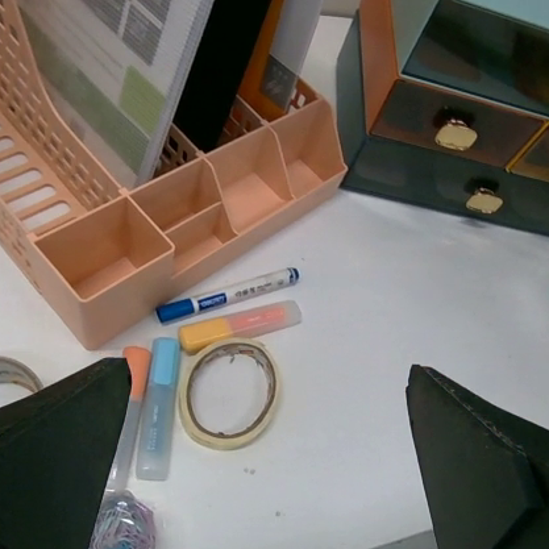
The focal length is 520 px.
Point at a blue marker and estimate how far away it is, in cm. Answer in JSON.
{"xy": [173, 311], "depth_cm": 45.7}
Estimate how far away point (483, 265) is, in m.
0.605
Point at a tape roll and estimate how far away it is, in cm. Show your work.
Pixel: (220, 441)
Edges: (229, 340), (229, 449)
Size in the image = 449 - 340 = 109 px
Physical size ~ 9.5 cm
Depth = focal length * physical size / size in the image = 520 * 9.5 / 109 = 45.3 cm
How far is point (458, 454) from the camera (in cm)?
10.4
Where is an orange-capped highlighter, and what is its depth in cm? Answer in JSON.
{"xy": [254, 323], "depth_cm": 47.3}
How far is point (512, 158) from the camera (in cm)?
54.5
